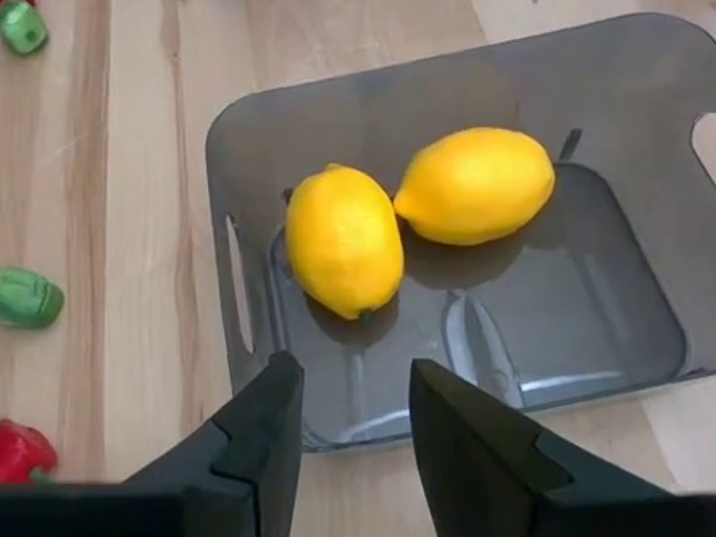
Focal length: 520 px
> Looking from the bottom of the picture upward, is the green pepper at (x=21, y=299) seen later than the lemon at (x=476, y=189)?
No
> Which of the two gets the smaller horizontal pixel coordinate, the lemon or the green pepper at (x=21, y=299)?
The green pepper
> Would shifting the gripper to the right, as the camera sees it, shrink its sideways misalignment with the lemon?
Yes
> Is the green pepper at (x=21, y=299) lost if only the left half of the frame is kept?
No
